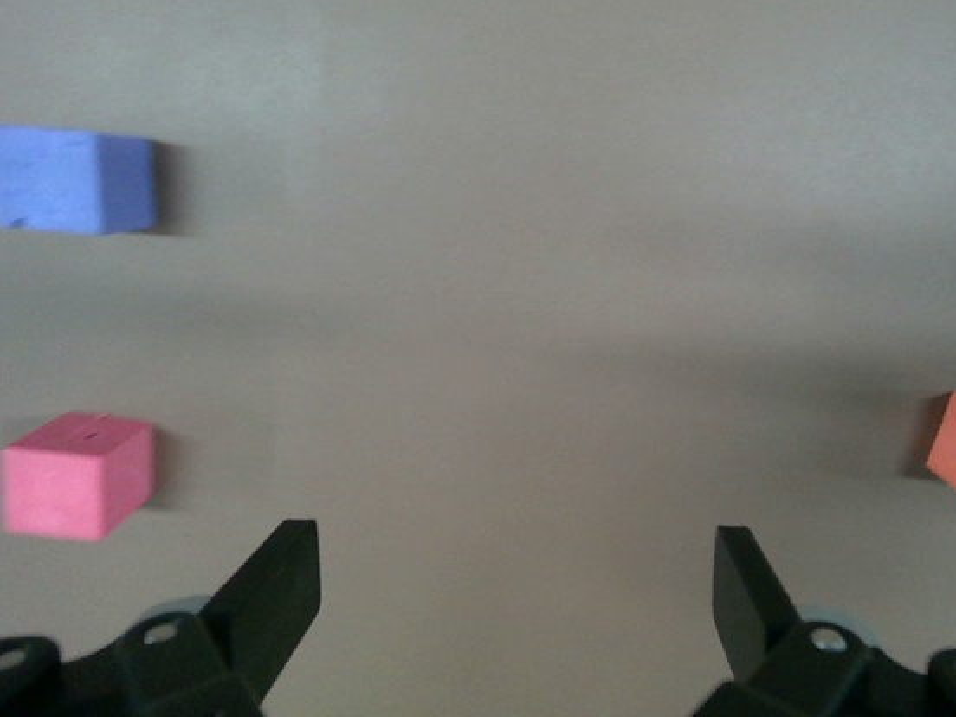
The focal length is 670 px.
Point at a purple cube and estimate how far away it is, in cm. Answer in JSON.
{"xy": [78, 182], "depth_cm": 38.8}
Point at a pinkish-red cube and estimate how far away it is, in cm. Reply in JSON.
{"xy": [78, 477], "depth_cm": 42.7}
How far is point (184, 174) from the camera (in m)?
0.446
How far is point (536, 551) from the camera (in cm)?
51.6
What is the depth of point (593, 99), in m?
0.447
